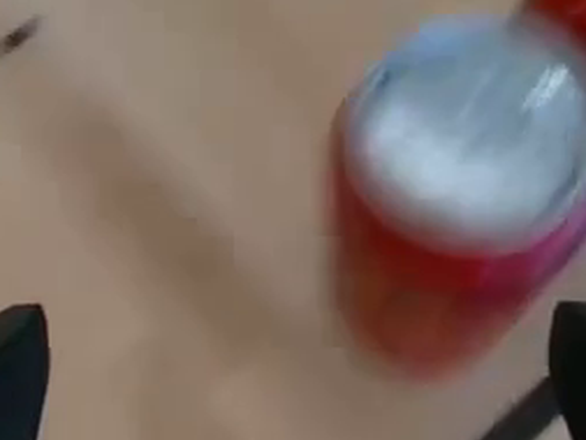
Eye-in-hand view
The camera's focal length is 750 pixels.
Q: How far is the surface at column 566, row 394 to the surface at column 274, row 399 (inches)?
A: 12.5 in
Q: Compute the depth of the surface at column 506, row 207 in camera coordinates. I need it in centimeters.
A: 16.0 cm
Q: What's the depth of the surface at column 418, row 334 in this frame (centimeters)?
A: 21.0 cm
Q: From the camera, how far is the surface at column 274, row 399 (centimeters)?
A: 41.1 cm
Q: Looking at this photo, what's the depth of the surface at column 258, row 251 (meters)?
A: 0.447 m
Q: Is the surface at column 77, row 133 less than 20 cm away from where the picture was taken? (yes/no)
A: no
